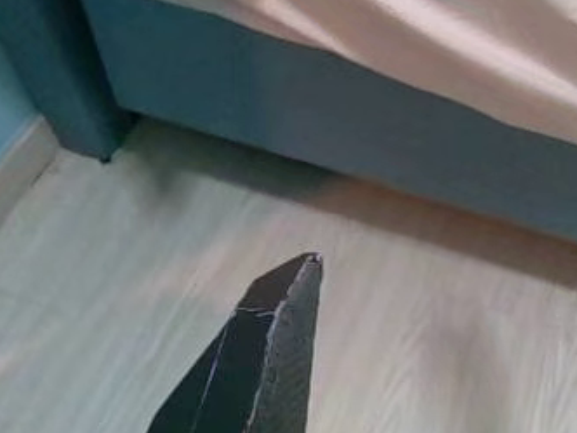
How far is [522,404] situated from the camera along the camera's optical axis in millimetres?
725

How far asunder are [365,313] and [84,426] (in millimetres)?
319

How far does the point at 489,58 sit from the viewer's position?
532mm

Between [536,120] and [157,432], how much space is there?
0.537 metres

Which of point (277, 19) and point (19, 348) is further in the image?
point (19, 348)

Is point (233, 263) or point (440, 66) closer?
point (440, 66)

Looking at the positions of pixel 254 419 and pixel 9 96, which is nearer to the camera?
pixel 254 419

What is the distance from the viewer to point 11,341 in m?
0.831

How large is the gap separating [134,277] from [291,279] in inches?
30.84

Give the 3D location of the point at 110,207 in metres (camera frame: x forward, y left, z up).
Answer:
(0.919, 0.218, 0.013)

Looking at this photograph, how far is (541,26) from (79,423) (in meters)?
0.605

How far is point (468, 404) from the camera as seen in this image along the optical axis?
0.733 meters

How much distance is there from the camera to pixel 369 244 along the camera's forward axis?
85.8 cm

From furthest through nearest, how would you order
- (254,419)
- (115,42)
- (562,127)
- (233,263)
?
(233,263) → (115,42) → (562,127) → (254,419)

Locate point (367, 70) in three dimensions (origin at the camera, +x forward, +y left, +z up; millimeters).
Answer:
(624, -73, 132)

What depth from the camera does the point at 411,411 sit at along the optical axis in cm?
73.7

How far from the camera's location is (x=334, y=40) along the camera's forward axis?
58.6 centimetres

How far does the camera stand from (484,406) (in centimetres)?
72.9

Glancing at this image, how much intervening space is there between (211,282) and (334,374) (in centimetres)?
18.6

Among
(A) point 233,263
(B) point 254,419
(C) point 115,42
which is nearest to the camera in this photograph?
(B) point 254,419

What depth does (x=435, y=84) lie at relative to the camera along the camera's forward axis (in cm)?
57.5

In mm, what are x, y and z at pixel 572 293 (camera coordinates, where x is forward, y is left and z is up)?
(792, -335, -90)

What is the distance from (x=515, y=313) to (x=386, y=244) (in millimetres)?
175
